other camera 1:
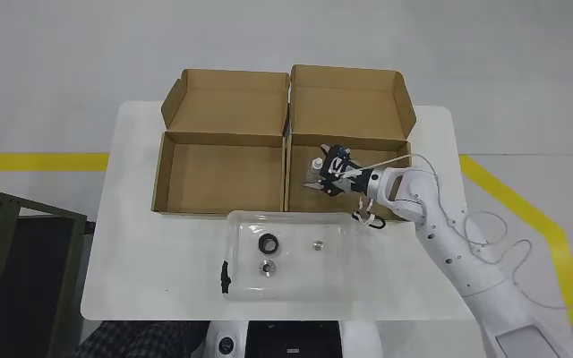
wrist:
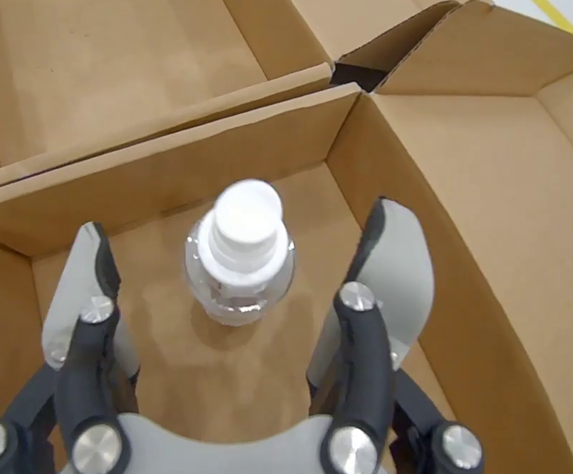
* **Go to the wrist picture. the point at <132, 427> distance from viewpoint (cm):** 5.9
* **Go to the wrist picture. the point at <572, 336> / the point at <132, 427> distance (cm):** 20.2
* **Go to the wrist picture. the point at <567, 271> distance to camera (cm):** 19.7
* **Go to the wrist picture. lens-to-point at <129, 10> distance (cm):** 25.8
